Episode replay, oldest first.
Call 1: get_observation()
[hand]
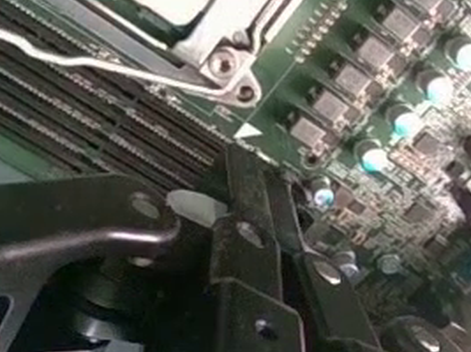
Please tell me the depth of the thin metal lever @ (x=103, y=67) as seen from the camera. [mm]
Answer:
211 mm
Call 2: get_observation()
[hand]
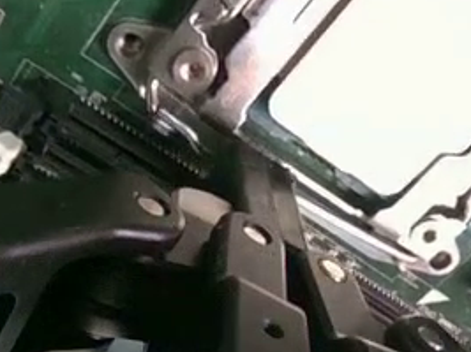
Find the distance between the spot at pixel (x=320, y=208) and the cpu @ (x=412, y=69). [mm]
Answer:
41 mm
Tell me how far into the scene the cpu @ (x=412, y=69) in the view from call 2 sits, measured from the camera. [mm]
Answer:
147 mm
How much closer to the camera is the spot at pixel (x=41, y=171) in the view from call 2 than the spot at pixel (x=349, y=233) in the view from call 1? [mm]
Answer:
94 mm
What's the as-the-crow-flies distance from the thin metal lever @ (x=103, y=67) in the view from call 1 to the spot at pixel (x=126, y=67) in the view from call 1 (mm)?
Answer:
7 mm
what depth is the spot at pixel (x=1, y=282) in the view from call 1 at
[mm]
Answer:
86 mm
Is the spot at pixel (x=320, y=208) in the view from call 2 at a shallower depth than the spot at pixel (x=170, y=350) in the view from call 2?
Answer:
No
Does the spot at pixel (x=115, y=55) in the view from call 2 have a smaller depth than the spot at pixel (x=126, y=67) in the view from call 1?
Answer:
Yes
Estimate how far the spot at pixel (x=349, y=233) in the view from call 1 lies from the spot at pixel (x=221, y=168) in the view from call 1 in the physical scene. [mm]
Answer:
109 mm
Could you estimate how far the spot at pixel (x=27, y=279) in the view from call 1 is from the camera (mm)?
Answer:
90 mm
